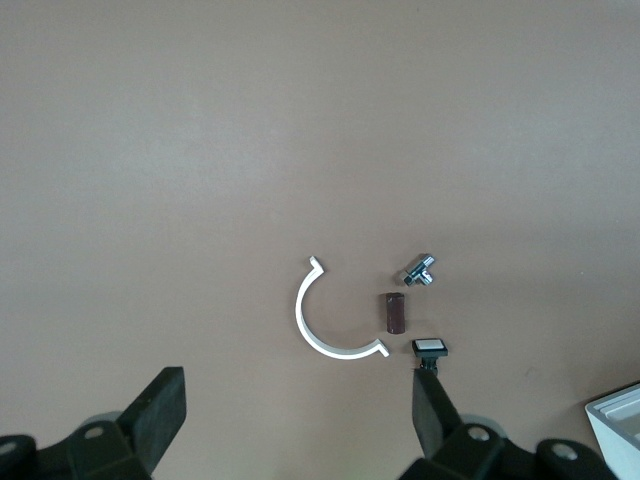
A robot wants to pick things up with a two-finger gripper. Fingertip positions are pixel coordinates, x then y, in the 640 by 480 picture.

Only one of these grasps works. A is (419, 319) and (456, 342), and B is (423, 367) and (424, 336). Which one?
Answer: B

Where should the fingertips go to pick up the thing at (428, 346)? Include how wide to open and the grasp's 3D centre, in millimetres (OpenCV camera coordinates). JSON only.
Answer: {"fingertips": [[425, 334], [431, 368]], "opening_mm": 60, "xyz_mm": [173, 176, 635]}

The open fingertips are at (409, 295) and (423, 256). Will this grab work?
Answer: No

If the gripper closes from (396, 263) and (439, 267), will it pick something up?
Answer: Yes

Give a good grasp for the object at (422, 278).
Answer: [[400, 286], [434, 250]]

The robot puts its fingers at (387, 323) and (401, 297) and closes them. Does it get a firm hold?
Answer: No

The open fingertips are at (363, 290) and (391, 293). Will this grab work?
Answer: No

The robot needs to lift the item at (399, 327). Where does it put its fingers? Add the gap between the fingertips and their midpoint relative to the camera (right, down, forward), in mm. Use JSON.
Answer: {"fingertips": [[380, 312], [408, 311]], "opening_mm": 46, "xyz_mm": [116, 109, 628]}

